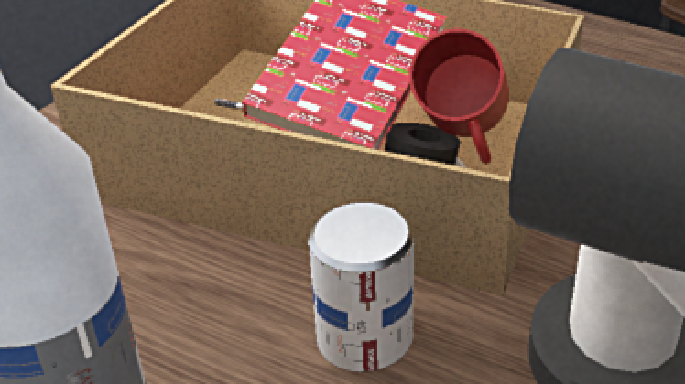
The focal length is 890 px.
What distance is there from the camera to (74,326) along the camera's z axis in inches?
20.66

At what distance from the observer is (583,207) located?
1.475 feet

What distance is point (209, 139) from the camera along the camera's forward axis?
763mm

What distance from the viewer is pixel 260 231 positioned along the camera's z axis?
2.643 ft

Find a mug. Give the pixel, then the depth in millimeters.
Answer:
[460,85], 849 millimeters

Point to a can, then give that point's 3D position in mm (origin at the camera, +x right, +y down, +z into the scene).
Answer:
[363, 286], at (16, 65, 626)

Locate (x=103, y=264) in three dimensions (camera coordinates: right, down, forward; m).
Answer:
(-0.129, 0.039, 0.530)

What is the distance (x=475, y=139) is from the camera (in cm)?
77.2

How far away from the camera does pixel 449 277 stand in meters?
0.750

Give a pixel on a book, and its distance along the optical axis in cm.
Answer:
(343,68), 84.6 cm

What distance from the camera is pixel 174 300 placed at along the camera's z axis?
759 millimetres

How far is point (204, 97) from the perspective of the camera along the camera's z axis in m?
0.997

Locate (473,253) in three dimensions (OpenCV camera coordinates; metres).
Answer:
(0.107, 0.050, 0.723)

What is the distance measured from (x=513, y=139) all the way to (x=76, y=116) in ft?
1.353
